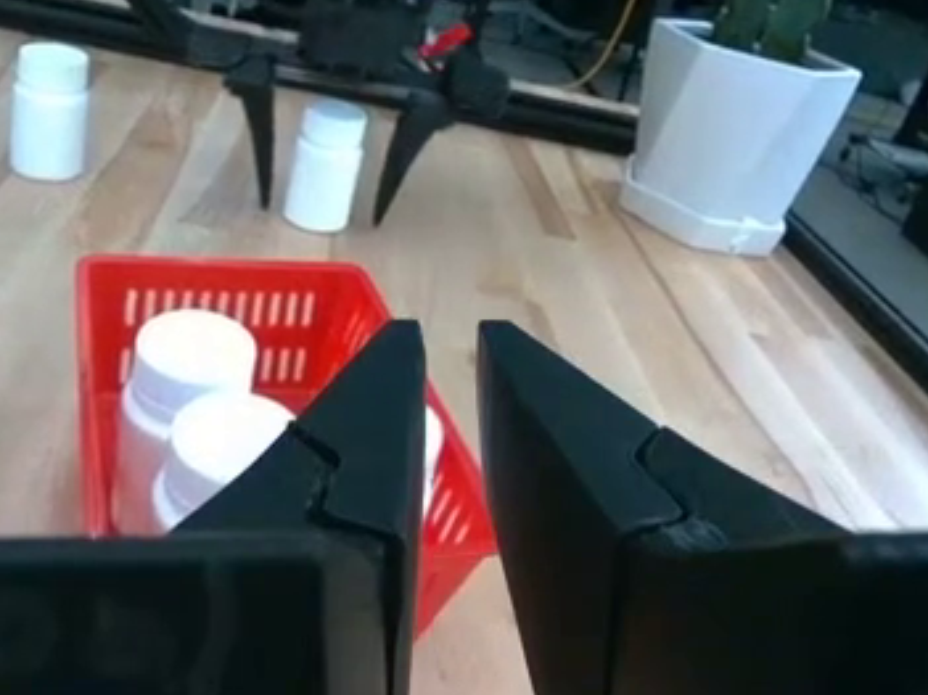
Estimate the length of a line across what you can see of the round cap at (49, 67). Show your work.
True size ~ 3.8 cm
Edges: (17, 67), (88, 67)
Size in pixels = 88 - 17 = 71 px
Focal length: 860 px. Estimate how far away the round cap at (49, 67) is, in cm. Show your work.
Distance = focal length * true size / size in pixels = 860 * 3.8 / 71 = 46.0 cm
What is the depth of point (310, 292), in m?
0.356
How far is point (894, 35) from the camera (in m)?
3.655
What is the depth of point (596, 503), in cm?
6.6
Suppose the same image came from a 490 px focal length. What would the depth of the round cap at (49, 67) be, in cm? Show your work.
Distance = focal length * true size / size in pixels = 490 * 3.8 / 71 = 26.2 cm
